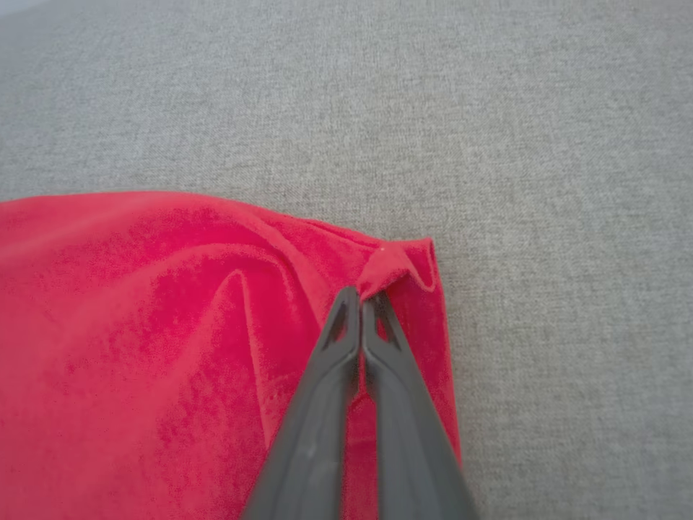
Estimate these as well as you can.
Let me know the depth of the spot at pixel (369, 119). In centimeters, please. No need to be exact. 14 cm
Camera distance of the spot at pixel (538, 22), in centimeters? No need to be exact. 15 cm
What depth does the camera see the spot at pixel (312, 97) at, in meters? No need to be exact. 0.16 m
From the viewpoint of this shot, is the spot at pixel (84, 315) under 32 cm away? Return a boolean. true
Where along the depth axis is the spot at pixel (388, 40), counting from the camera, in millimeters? 163 mm
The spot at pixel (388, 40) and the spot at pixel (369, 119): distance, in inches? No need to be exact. 2 in
